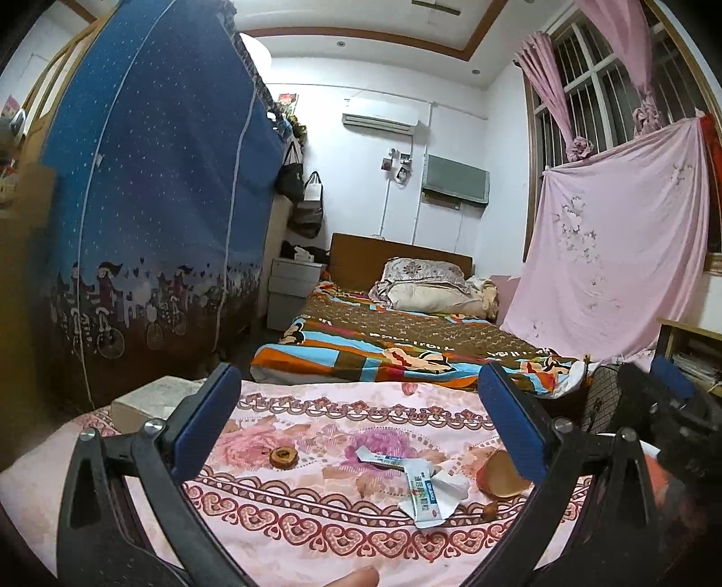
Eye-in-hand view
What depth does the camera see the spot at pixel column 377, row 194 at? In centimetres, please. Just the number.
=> 257
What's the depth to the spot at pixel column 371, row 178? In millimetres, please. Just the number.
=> 2552
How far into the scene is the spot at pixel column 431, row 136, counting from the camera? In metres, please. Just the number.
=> 2.52
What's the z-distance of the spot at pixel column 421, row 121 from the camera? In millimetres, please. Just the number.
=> 2498
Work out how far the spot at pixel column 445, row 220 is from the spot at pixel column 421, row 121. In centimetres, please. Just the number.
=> 111
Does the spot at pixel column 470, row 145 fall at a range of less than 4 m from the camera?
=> Yes
